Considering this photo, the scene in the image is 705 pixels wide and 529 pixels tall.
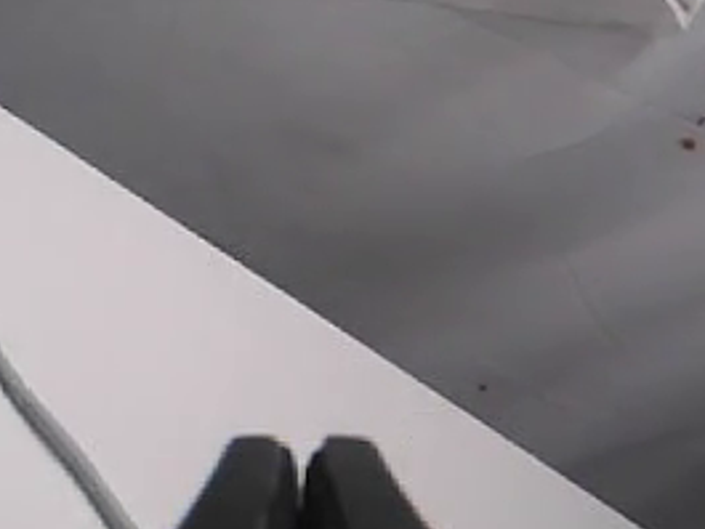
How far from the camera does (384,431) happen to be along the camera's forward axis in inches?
26.53

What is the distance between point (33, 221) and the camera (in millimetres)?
656

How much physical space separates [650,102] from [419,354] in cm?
26.7

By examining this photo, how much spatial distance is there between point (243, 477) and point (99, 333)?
1.690 ft

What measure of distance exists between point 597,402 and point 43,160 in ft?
1.680

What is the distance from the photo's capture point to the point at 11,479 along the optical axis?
50.5cm

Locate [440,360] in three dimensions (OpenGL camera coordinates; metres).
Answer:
(0.069, -0.076, -1.048)

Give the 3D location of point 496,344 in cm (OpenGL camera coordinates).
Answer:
(11.2, -6.2, -103.4)

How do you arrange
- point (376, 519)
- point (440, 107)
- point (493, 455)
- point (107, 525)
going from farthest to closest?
1. point (440, 107)
2. point (493, 455)
3. point (107, 525)
4. point (376, 519)

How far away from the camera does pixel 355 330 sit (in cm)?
105.2

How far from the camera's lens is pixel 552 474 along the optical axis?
2.397 feet

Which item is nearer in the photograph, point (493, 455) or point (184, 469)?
point (184, 469)

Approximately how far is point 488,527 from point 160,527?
0.634ft

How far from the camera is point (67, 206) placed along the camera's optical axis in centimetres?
68.6

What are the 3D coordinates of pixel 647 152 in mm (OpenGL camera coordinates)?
(212, 81, -958)

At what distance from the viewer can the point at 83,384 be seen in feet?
1.881

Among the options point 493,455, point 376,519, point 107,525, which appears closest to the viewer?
point 376,519

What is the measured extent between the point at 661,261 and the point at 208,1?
1.273 feet

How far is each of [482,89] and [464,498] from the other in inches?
15.21

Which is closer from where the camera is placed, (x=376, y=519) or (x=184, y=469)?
(x=376, y=519)

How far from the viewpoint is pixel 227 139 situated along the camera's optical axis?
101.1 centimetres

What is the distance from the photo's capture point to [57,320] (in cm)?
60.0
